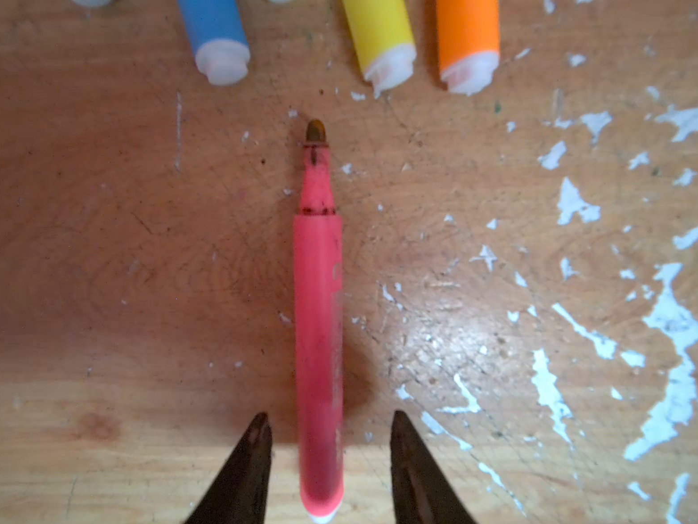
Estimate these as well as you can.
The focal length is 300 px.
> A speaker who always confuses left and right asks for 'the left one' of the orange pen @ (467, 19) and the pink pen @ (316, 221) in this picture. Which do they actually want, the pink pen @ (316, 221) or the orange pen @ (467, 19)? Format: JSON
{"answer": "the orange pen"}
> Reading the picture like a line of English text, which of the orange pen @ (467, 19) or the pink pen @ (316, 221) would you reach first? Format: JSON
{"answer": "the pink pen"}
